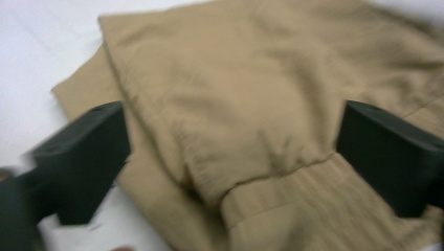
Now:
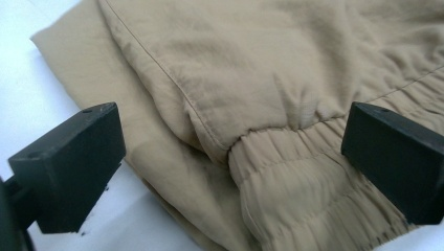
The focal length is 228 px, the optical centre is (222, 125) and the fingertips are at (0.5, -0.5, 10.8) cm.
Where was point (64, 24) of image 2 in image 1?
[79, 77]
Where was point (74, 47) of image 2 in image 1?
[89, 95]
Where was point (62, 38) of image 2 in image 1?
[78, 87]
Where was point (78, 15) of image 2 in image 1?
[91, 68]
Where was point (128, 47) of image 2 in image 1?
[135, 99]
